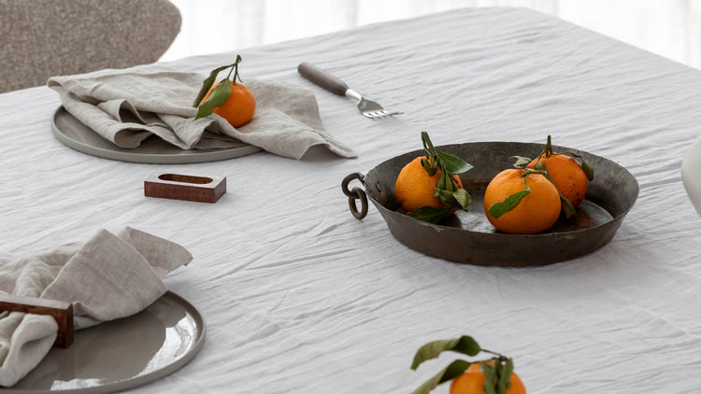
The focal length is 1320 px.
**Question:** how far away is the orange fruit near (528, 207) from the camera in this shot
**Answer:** 43.4 in

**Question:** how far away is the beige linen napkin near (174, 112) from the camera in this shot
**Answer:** 55.0 in

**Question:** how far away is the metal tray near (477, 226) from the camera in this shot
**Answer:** 45.9 in

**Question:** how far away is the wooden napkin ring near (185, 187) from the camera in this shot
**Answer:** 49.4 in

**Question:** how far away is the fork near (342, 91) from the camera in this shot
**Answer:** 60.9 in

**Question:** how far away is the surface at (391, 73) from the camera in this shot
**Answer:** 64.0 in

